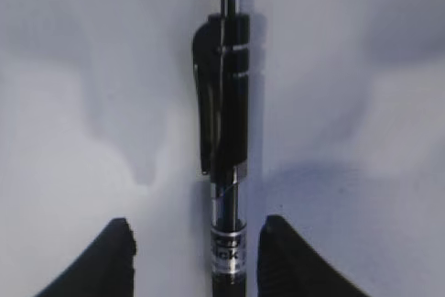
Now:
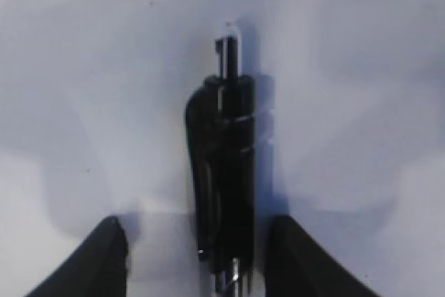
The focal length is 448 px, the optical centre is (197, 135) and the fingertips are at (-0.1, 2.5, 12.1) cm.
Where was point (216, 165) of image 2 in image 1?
[217, 87]
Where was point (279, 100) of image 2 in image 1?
[270, 37]
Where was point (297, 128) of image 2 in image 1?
[284, 61]
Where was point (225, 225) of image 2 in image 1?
[224, 141]
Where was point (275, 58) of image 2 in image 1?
out of view
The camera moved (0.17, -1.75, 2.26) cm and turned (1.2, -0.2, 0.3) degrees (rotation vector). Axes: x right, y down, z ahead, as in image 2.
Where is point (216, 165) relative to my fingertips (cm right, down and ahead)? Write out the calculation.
Match in image 1: (217, 87)
Lens distortion: small
Corrected for the turn = (217, 87) rotated by (-1.2, 0.2, -0.3) degrees = (218, 96)
Shift in y = 96 - 165 = -69 px
Pixels from centre = 96 - 135 = -39 px
Depth = (focal length * move down - pixels from centre * move ahead) / shift = (448 * (-1.75) - (-39) * 2.26) / (-69) = (-784 - (-88.14)) / (-69) = -695.86 / (-69) = 10.1 cm
Right of the camera = (x - centre x) * depth / focal length = (216 - 197) * 10.1 / 448 = 0.4 cm
Down from the camera = (y - centre y) * depth / focal length = (165 - 135) * 10.1 / 448 = 0.7 cm
Offset = (right, down, depth) - fingertips = (0.4, 0.7, 10.1) - (-0.1, 2.5, 12.1) = (0.5, -1.8, -2.0) cm
Would closing now pinch that exact spot? no
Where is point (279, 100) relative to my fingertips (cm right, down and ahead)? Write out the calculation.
Match in image 1: (270, 37)
Lens distortion: small
Corrected for the turn = (270, 37) rotated by (-1.2, 0.2, -0.3) degrees = (271, 46)
Shift in y = 46 - 100 = -54 px
Pixels from centre = 46 - 135 = -89 px
Depth = (focal length * move down - pixels from centre * move ahead) / shift = (448 * (-1.75) - (-89) * 2.26) / (-54) = (-784 - (-201.14)) / (-54) = -582.86 / (-54) = 10.8 cm
Right of the camera = (x - centre x) * depth / focal length = (279 - 197) * 10.8 / 448 = 2.0 cm
Down from the camera = (y - centre y) * depth / focal length = (100 - 135) * 10.8 / 448 = -0.8 cm
Offset = (right, down, depth) - fingertips = (2.0, -0.8, 10.8) - (-0.1, 2.5, 12.1) = (2.1, -3.3, -1.3) cm
Would closing now pinch that exact spot? no
